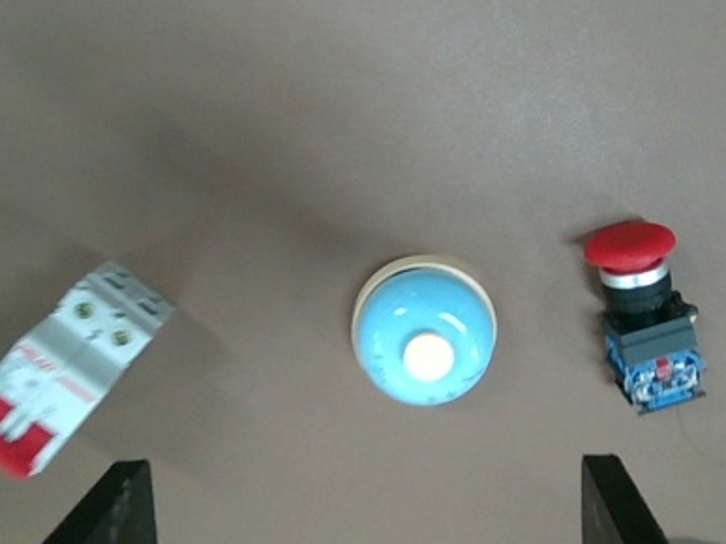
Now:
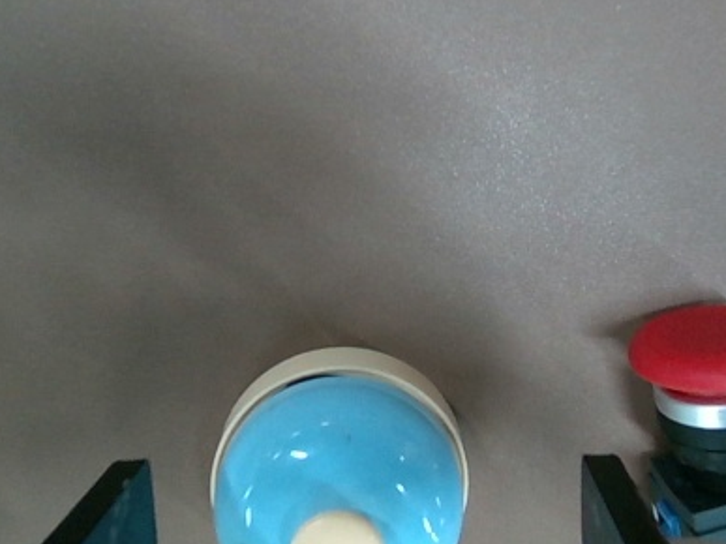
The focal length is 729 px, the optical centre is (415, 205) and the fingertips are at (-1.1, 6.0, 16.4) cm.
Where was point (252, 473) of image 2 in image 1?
[380, 320]
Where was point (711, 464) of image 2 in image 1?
[630, 308]
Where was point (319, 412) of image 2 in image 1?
[413, 288]
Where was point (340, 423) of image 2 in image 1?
[425, 293]
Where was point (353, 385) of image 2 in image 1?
[429, 274]
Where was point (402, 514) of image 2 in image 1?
[461, 337]
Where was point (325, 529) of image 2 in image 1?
[422, 342]
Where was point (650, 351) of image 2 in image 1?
[597, 249]
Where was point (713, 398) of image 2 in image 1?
[631, 271]
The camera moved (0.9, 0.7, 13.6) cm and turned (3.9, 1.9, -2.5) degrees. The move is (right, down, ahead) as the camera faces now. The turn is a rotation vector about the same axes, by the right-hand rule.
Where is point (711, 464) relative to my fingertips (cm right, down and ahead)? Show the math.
In image 1: (630, 308)
Lens distortion: small
With the camera's turn undone = (630, 308) rotated by (-3.9, -1.9, 2.5) degrees = (601, 367)
Shift in x = 601 − 711 = -110 px
Pixels from centre = 601 − 415 = 186 px
Depth = (focal length × move right − pixels from centre × move ahead) ÷ shift = (729 × 0.9 − 186 × 13.6) ÷ (-110) = (656.1 − 2529.6) ÷ (-110) = -1873.5 ÷ (-110) = 17.0 cm
Right of the camera = (x − centre x) × depth ÷ focal length = (711 − 415) × 17.0 ÷ 729 = 6.9 cm
Down from the camera = (y − centre y) × depth ÷ focal length = (464 − 205) × 17.0 ÷ 729 = 6.0 cm
Offset = (right, down, depth) − fingertips = (6.9, 6.0, 17.0) − (-1.1, 6.0, 16.4) = (8.0, 0.0, 0.6) cm
Is that point where the fingertips would close? no
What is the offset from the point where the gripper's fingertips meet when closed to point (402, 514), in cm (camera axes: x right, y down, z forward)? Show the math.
In image 1: (461, 337)
Lens distortion: small
With the camera's turn undone = (461, 337) rotated by (-3.9, -1.9, 2.5) degrees = (430, 390)
Shift in y = 390 − 514 = -124 px
Pixels from centre = 390 − 205 = 185 px
Depth = (focal length × move down − pixels from centre × move ahead) ÷ shift = (729 × 0.7 − 185 × 13.6) ÷ (-124) = (510.3 − 2516) ÷ (-124) = -2005.7 ÷ (-124) = 16.2 cm
Right of the camera = (x − centre x) × depth ÷ focal length = (402 − 415) × 16.2 ÷ 729 = -0.3 cm
Down from the camera = (y − centre y) × depth ÷ focal length = (514 − 205) × 16.2 ÷ 729 = 6.9 cm
Offset = (right, down, depth) − fingertips = (-0.3, 6.9, 16.2) − (-1.1, 6.0, 16.4) = (0.8, 0.9, -0.2) cm
Is that point where the fingertips would close? yes
